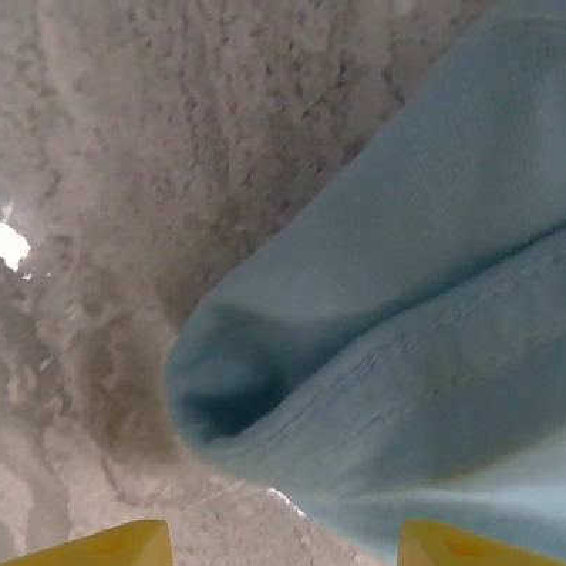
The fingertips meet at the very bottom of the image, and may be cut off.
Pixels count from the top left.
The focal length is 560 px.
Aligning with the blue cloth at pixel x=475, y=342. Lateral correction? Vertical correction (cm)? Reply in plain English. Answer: To point right at the blue cloth, I need to shift 2.9 cm right and 3.5 cm up.
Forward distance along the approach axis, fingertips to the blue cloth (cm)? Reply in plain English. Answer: Only counting the approach direction, the blue cloth is forward of the fingertip plane by 0.9 cm.
